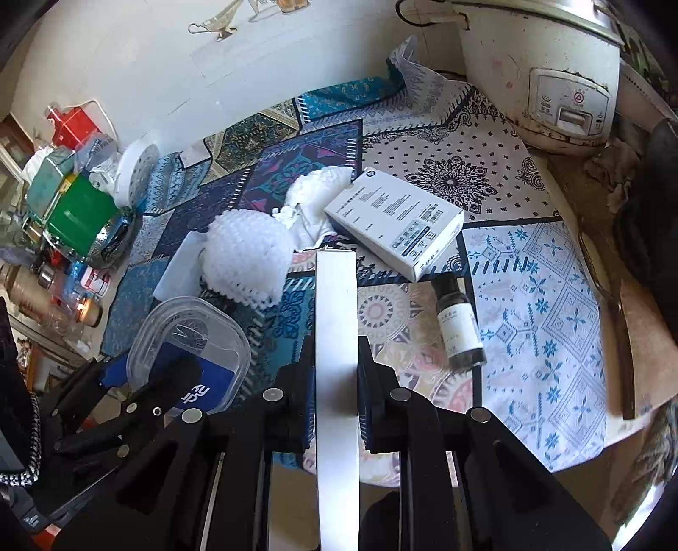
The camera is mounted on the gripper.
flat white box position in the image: (x=336, y=360)
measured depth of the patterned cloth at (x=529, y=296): 16.9 cm
